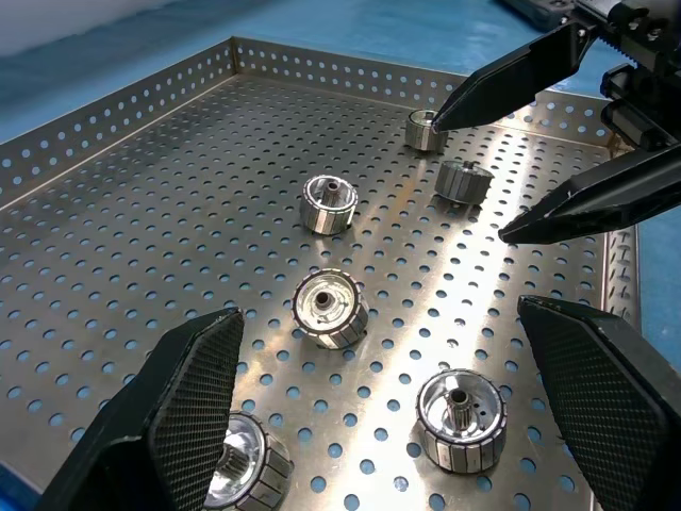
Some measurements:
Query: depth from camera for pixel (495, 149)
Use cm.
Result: 35.6
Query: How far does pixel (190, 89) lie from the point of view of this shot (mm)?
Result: 418
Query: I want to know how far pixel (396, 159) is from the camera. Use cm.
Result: 34.2
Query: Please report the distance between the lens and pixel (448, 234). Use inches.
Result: 10.8
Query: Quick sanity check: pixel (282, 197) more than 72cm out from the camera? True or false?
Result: False
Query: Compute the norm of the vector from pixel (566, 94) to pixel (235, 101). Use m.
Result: 0.303
